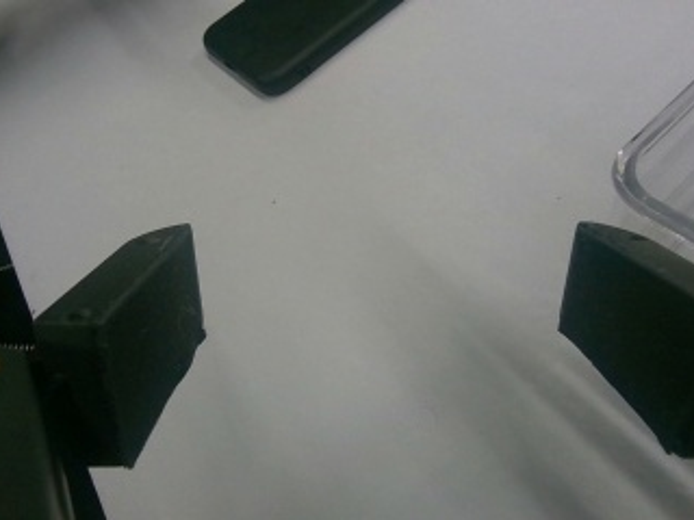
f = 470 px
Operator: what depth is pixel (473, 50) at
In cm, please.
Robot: 21.4 cm
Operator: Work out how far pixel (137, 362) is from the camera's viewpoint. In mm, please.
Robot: 74 mm
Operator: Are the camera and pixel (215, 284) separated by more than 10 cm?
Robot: yes
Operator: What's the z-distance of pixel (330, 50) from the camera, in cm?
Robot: 23.8 cm
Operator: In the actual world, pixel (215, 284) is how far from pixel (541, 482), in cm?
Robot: 13.2 cm
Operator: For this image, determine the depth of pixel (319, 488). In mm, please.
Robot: 140 mm
